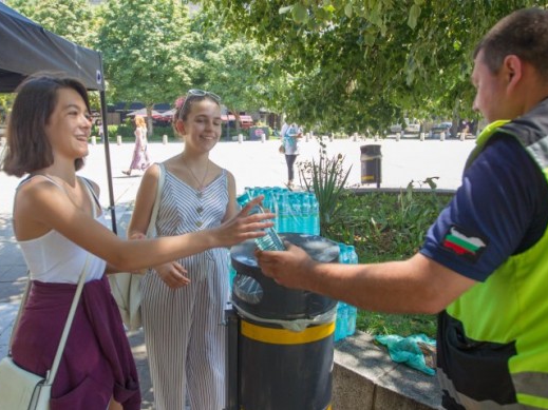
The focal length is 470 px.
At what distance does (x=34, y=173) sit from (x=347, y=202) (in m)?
5.64

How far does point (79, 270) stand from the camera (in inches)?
68.0

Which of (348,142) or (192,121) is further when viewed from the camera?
(348,142)

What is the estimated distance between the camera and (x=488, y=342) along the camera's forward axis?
135 cm

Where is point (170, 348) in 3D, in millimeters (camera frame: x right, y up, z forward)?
(-522, -724, 2339)

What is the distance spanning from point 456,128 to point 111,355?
40.8 m

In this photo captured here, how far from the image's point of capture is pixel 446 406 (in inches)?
65.6

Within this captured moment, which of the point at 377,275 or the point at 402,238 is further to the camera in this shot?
the point at 402,238

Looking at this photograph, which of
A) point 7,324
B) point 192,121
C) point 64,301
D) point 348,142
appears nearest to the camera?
point 64,301

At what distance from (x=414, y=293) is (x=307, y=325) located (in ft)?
2.10

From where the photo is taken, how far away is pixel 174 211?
229 centimetres

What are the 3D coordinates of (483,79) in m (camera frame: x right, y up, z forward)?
(0.61, 0.37, 1.39)

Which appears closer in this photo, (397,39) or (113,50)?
(397,39)

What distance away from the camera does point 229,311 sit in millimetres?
1892

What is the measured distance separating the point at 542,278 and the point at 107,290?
1507mm

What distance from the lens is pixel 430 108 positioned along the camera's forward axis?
649cm

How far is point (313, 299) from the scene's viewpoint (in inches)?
69.3

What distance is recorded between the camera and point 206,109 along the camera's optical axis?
7.87 feet

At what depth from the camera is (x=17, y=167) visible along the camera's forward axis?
65.6 inches

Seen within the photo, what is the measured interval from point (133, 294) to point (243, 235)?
1.00 m

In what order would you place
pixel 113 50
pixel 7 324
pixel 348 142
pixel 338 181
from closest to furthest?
pixel 7 324
pixel 338 181
pixel 348 142
pixel 113 50

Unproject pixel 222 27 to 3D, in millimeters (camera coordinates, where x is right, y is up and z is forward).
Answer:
(-728, 2489, 6528)

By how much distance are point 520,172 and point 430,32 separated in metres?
3.12
